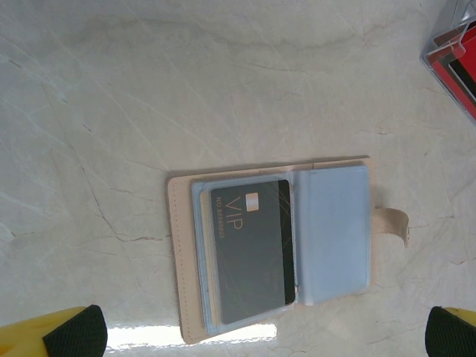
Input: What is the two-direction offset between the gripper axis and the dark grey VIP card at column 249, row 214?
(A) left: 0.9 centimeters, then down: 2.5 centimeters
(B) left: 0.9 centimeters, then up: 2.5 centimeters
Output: (A)
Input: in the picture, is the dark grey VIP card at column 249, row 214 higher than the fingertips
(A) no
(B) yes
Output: (B)
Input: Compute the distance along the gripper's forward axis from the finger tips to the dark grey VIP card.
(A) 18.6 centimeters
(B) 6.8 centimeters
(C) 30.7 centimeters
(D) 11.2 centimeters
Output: (D)
